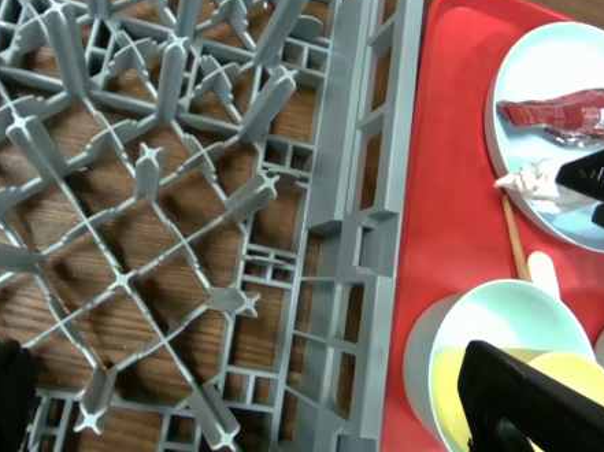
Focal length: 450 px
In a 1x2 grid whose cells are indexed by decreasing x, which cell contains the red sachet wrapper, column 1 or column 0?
column 0
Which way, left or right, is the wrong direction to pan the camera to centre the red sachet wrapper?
left
